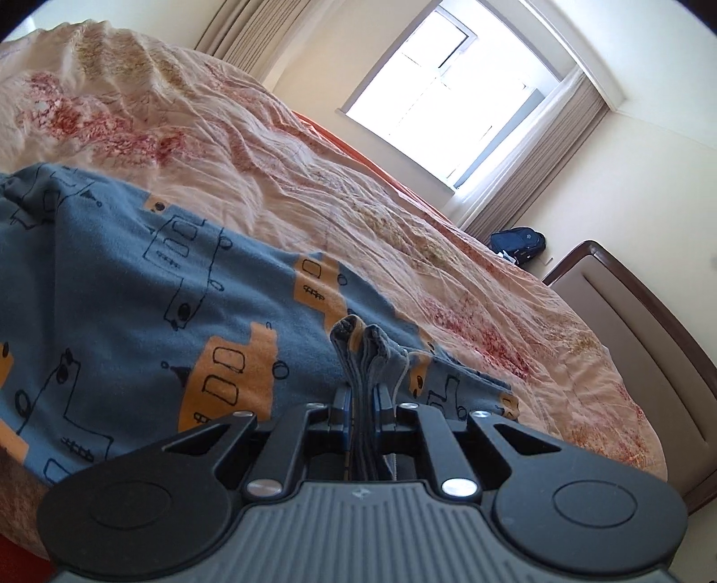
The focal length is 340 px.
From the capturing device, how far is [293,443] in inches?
2.93

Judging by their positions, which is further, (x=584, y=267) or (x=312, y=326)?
(x=584, y=267)

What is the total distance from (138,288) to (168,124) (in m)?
0.261

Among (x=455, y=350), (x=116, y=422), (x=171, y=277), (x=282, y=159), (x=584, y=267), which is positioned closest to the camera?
(x=116, y=422)

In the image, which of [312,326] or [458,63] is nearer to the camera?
[312,326]

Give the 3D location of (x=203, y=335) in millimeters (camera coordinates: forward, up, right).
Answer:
(148, -11, -77)

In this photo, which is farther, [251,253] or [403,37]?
[403,37]

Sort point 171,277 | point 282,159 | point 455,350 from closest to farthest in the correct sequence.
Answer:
point 171,277, point 455,350, point 282,159

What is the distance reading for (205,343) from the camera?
14.5 centimetres

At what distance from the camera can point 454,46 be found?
8.124ft

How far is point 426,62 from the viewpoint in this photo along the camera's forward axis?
2.580 meters

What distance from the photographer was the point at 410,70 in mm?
2610

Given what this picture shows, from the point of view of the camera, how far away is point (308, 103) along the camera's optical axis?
2245 mm

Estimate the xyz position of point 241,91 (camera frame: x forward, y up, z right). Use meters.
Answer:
(0.471, 0.395, -0.217)

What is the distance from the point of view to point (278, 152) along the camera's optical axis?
0.412 meters

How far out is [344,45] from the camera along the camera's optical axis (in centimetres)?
197.8

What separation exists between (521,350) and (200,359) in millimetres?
499

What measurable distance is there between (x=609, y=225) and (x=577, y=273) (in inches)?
21.29

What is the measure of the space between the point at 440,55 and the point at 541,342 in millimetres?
3308

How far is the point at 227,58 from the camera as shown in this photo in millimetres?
1816

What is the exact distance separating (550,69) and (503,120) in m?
0.864

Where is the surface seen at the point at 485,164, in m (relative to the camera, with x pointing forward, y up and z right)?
(2.665, 1.334, 1.117)

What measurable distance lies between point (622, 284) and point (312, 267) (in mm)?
1988
